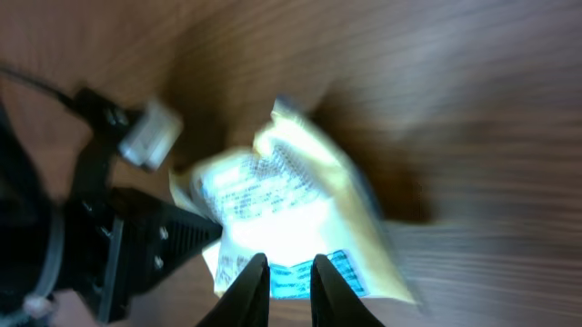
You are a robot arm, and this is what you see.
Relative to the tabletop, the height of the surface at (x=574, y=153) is 0.0 cm.
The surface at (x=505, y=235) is 0.0 cm above the tabletop.
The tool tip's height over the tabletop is 12.1 cm.
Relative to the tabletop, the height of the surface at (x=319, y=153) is 3.1 cm.
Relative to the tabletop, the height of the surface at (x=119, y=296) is 12.3 cm.
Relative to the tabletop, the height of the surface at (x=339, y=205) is 3.7 cm.
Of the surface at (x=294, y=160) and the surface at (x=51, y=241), the surface at (x=294, y=160) is lower.
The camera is 19.0 cm above the tabletop.
